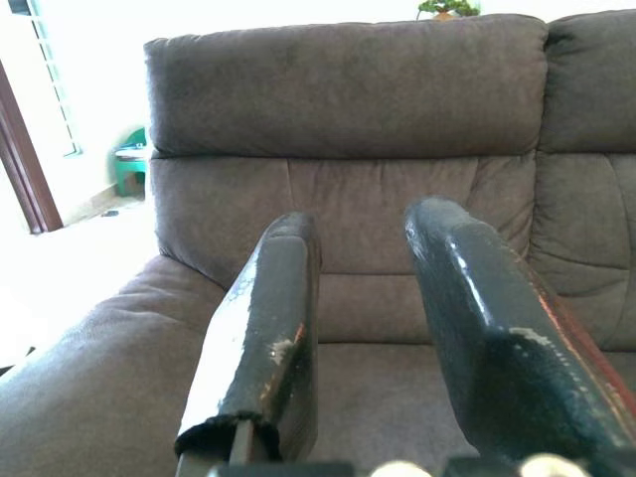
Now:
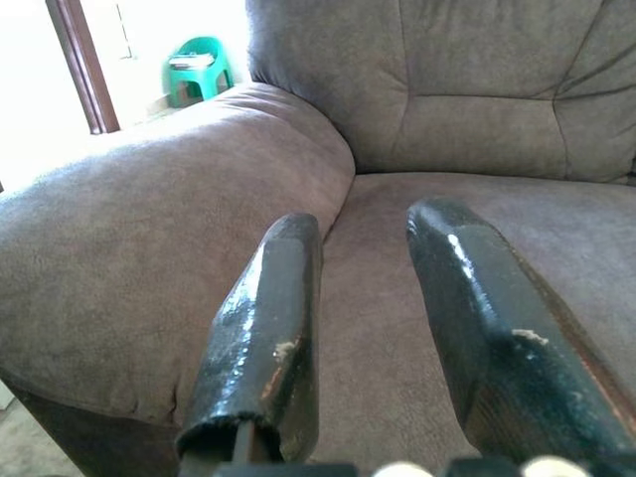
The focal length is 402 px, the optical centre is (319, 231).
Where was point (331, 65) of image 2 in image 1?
[231, 250]
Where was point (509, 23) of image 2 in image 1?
[393, 208]
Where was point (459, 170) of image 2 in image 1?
[363, 342]
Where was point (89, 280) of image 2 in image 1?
out of view
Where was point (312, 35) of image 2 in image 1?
[211, 223]
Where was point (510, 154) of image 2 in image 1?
[408, 327]
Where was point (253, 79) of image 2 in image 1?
[161, 254]
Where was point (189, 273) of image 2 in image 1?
out of view
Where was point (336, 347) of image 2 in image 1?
out of view
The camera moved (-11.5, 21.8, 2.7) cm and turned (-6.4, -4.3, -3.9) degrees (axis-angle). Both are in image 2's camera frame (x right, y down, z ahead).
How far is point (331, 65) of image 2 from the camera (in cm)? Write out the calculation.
Same point in image 1: (231, 250)
Lens distortion: small
Corrected for the turn = (231, 250) rotated by (6.4, 4.3, 3.9) degrees = (262, 200)
Shift in y = 200 - 65 = 135 px
Pixels from centre = 200 - 231 = -31 px
Depth = (focal length * move down - pixels from centre * move ahead) / shift = (402 * 21.8 - (-31) * 2.7) / 135 = (8763.6 - (-83.7)) / 135 = 8847.3 / 135 = 65.5 cm
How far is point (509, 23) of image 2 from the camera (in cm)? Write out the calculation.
Same point in image 1: (393, 208)
Lens distortion: small
Corrected for the turn = (393, 208) rotated by (6.4, 4.3, 3.9) degrees = (429, 168)
Shift in y = 168 - 23 = 145 px
Pixels from centre = 168 - 231 = -63 px
Depth = (focal length * move down - pixels from centre * move ahead) / shift = (402 * 21.8 - (-63) * 2.7) / 145 = (8763.6 - (-170.1)) / 145 = 8933.7 / 145 = 61.6 cm
